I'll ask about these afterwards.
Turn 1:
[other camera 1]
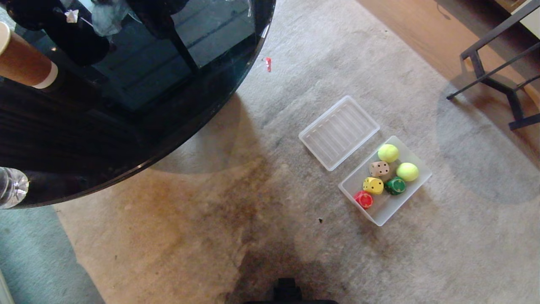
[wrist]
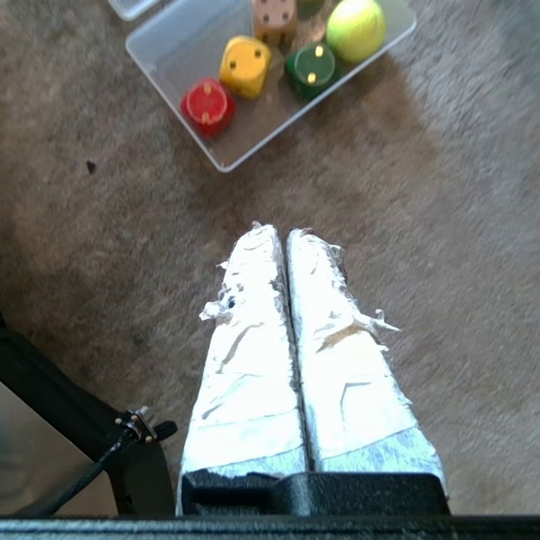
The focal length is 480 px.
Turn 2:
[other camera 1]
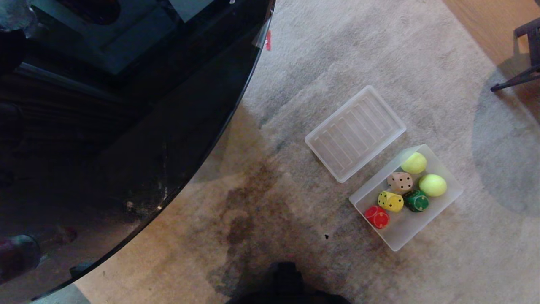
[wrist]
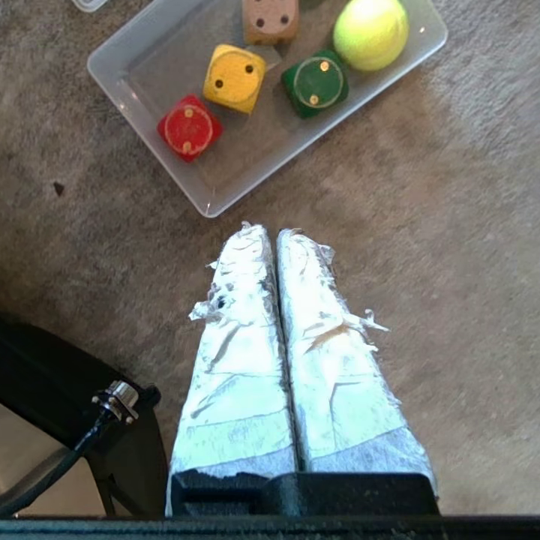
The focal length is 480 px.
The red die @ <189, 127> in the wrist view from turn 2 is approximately 5.1 cm in width.
